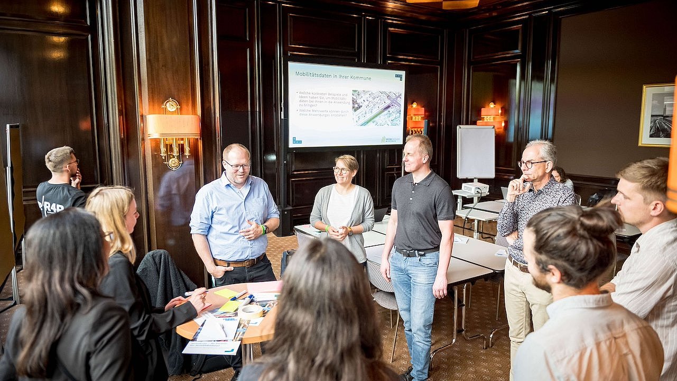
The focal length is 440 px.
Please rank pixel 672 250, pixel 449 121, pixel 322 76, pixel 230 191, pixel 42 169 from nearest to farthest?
pixel 672 250 < pixel 230 191 < pixel 42 169 < pixel 322 76 < pixel 449 121

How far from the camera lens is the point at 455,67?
8.98 m

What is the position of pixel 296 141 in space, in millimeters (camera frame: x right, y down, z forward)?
(-701, -819, 7281)

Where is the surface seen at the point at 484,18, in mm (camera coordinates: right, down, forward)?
(2820, -3314, 8461)

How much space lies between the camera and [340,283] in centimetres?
107

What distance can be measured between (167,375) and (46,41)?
17.2 feet

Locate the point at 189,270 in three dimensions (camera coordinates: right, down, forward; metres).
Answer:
(-1.39, 0.74, 4.11)

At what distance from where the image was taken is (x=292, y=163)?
24.6 feet

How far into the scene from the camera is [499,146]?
869 cm

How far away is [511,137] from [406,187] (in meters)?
6.21

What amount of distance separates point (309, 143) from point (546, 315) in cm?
529

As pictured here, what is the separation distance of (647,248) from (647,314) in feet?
0.83

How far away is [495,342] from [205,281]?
266 cm

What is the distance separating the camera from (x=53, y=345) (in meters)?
1.28

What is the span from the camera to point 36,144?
5.51 m

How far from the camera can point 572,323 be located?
4.07ft

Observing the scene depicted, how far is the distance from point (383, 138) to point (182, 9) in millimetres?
4936

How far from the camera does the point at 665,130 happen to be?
253 inches

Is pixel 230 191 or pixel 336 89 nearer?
pixel 230 191

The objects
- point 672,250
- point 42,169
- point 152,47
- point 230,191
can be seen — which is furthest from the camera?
point 42,169

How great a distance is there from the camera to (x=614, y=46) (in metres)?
6.95

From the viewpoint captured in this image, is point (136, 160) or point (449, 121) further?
point (449, 121)

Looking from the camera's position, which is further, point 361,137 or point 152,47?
point 361,137
